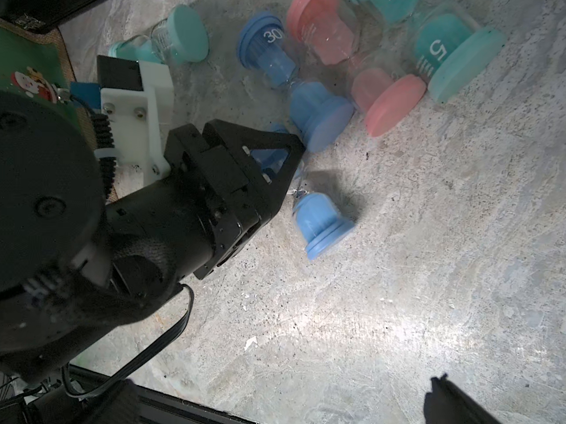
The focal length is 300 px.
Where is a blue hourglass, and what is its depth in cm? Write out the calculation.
Position in the image: (324, 228)
Edge pixels: (298, 199), (334, 244)
Span in the image = √((334 - 298)² + (244 - 199)²) = 58 px
Real span ≈ 4.4 cm
Distance = focal length · real span / span in the image = 300 · 4.4 / 58 = 22.8 cm
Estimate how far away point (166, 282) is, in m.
0.159
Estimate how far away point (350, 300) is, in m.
0.257
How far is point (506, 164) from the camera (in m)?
0.196
